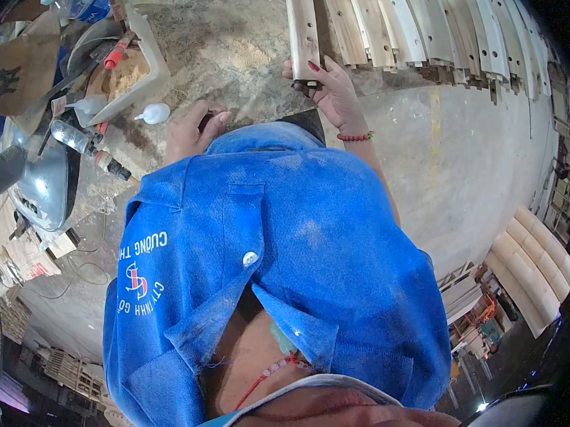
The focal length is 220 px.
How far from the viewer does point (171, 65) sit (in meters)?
0.273

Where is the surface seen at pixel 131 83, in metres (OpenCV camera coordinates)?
(-0.225, -0.202, 0.225)

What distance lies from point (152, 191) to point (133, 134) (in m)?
0.262

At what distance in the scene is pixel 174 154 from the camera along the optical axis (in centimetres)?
30.1

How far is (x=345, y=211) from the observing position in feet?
0.518

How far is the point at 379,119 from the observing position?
1.310m

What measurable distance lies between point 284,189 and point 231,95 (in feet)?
0.847

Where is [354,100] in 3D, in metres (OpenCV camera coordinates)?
(0.112, -0.176, 0.297)

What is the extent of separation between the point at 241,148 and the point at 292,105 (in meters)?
0.149

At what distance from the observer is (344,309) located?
0.449ft

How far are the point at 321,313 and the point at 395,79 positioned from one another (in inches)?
17.59

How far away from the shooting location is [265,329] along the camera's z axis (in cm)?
14.3

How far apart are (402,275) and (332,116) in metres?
0.273

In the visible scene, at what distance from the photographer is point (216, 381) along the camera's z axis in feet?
0.395

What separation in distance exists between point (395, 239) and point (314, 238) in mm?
70

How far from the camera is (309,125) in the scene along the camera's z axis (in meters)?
0.487

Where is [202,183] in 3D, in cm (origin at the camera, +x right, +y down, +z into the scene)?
(-6.4, -2.4, 16.2)

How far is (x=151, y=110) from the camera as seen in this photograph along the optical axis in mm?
258
